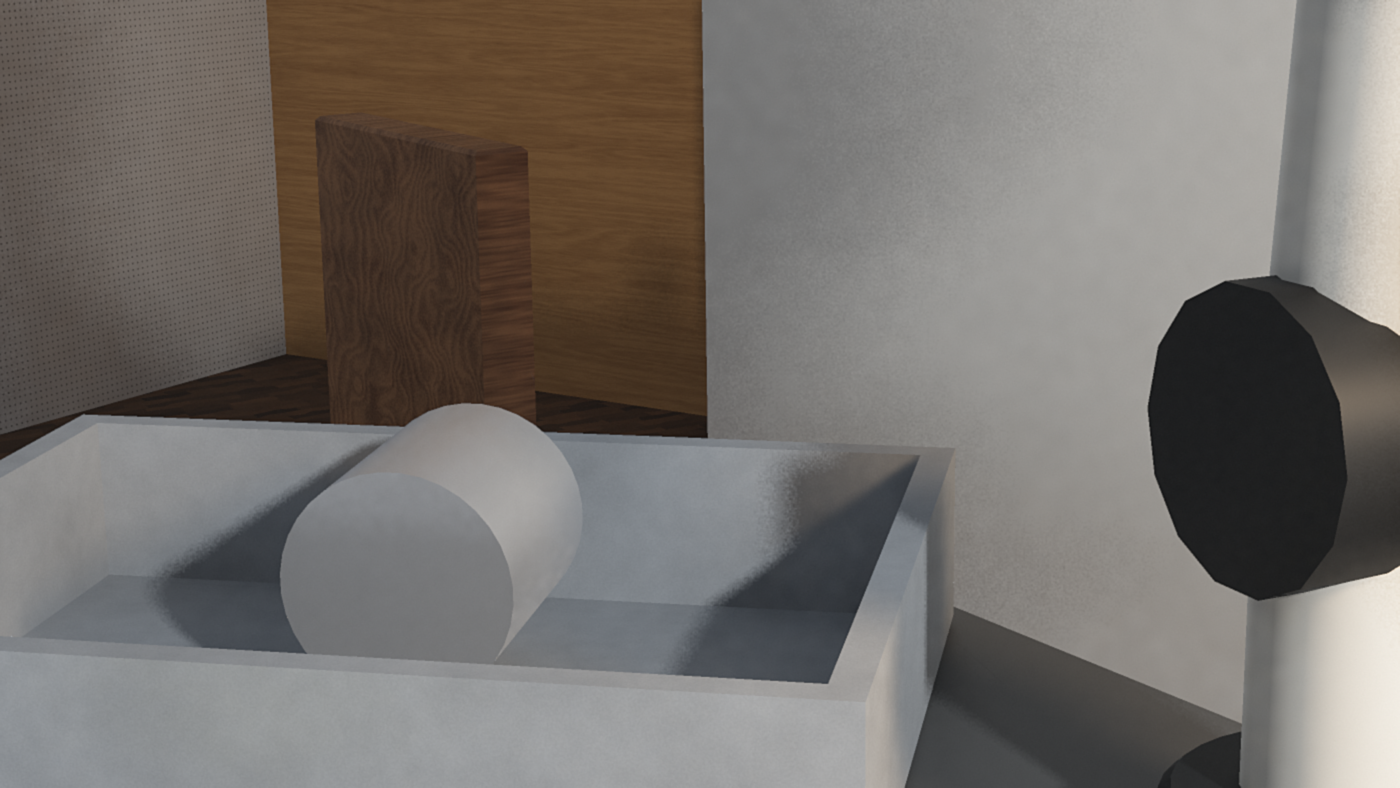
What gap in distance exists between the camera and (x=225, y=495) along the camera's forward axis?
3.476ft

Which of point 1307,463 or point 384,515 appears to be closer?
point 1307,463

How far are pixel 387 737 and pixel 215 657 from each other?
0.063m

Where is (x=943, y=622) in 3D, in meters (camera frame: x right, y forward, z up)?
(0.101, 0.973, -0.095)

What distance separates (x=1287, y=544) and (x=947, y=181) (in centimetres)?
47.6

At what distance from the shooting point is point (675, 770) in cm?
73.4

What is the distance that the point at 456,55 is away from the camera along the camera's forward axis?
16.304 ft

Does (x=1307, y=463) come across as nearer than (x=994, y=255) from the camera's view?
Yes

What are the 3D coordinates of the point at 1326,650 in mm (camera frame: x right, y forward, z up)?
(189, 707, -77)

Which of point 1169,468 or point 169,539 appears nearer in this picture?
point 1169,468

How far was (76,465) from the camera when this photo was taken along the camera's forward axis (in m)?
1.044

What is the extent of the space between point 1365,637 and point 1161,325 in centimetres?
34.3

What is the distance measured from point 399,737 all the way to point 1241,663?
1.396 feet

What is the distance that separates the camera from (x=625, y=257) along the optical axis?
15.874 feet

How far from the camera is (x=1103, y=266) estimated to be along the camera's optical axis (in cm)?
105.3

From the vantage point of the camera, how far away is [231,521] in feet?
3.484

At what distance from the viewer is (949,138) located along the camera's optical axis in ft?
3.704
